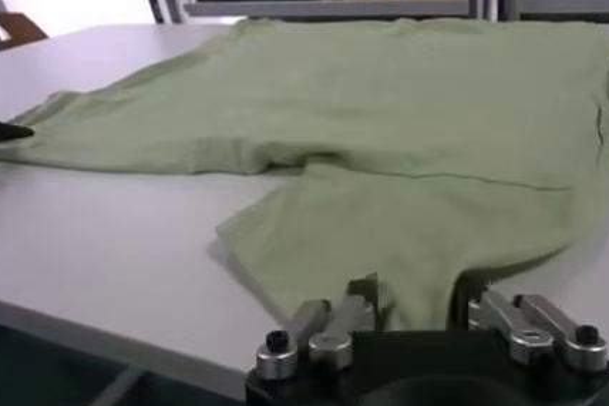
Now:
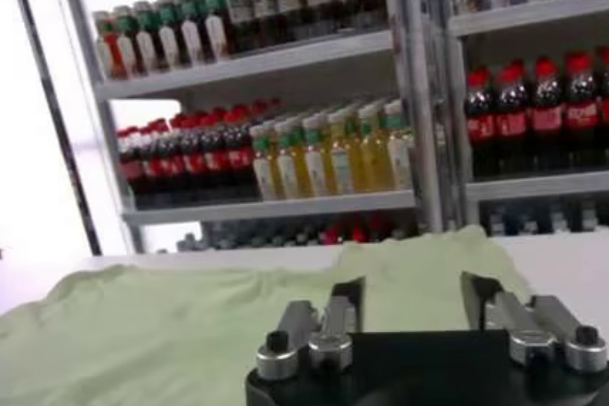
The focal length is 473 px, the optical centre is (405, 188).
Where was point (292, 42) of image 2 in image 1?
out of view
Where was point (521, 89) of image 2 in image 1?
out of view
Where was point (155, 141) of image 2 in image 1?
out of view
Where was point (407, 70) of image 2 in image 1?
out of view
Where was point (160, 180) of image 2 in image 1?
out of view
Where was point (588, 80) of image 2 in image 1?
out of view
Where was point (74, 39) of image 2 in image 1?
out of view
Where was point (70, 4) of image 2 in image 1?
out of view
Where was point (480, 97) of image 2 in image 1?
out of view
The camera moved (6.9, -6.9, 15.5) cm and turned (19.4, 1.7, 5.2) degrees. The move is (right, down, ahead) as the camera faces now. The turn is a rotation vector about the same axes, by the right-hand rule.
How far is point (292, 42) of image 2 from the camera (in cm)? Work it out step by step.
Same point in image 1: out of view, so can't triangulate
Depth by eye ≈ 116.0 cm
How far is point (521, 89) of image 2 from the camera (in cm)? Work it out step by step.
Same point in image 1: out of view, so can't triangulate
Depth by eye ≈ 100.5 cm
